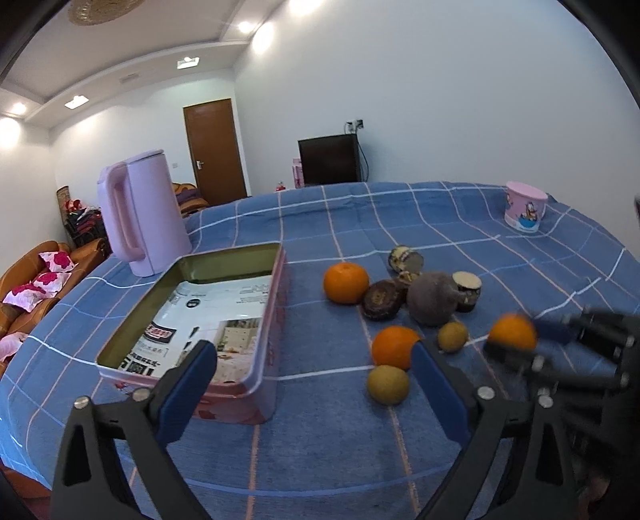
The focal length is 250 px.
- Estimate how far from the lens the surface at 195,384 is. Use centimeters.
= 8.0
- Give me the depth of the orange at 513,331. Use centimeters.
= 11.4
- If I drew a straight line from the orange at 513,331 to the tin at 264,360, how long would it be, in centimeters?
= 16.2
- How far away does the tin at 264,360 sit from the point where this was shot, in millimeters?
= 145
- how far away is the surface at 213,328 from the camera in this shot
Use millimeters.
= 229
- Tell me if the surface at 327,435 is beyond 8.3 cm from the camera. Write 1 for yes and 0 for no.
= 1
